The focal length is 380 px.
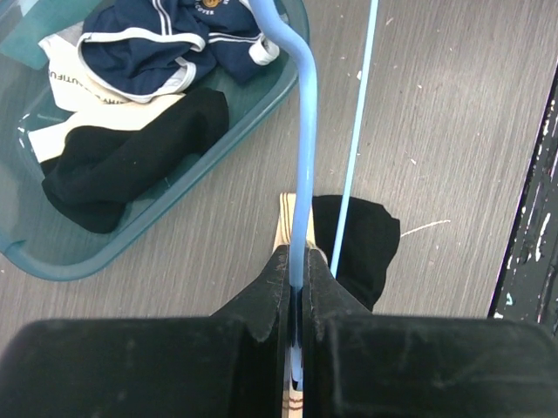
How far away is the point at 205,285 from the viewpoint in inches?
16.79

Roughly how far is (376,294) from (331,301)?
1.040ft

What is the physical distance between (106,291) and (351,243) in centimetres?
28.7

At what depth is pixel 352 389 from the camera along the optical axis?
0.03 meters

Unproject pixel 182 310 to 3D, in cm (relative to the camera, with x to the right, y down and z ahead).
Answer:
(-10.8, 11.5, 43.1)

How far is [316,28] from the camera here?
1.327 feet

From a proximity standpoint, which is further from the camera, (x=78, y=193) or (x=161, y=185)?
(x=161, y=185)

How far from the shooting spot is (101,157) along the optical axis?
372mm

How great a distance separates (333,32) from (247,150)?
15.7cm

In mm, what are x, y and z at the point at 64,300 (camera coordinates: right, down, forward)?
(-251, 108, 453)

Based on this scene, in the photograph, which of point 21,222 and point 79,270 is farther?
point 21,222

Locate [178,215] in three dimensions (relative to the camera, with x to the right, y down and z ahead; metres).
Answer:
(-0.112, 0.008, 0.430)

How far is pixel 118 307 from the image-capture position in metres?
0.44

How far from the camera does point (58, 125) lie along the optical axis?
0.44 m

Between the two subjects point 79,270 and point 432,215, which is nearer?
point 79,270

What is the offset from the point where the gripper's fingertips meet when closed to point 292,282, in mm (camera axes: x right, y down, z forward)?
(-2, 2, -45)

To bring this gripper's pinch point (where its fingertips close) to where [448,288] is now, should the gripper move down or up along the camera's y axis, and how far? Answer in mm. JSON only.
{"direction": "down", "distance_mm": 65}

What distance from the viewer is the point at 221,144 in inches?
13.18

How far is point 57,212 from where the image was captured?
432 millimetres

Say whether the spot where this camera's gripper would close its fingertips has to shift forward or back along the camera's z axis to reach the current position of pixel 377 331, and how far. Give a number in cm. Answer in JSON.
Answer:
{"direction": "back", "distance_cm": 11.6}

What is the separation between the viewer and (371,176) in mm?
397

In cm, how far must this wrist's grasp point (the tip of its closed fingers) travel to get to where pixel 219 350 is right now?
11.6

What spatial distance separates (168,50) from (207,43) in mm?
40

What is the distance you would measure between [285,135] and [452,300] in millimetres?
250

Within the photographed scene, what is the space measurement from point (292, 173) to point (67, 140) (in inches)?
9.14
